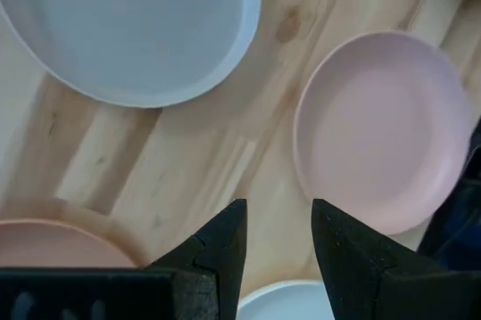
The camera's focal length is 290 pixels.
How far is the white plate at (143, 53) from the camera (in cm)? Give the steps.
Physical size ≈ 15.9 cm
Edge pixels: (32, 53), (244, 53)
Apparent size = 244 − 32 = 212 px
Depth = focal length × physical size ÷ apparent size = 290 × 15.9 ÷ 212 = 21.8 cm
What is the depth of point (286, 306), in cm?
29.2
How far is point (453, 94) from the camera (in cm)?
30.9
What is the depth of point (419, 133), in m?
0.317
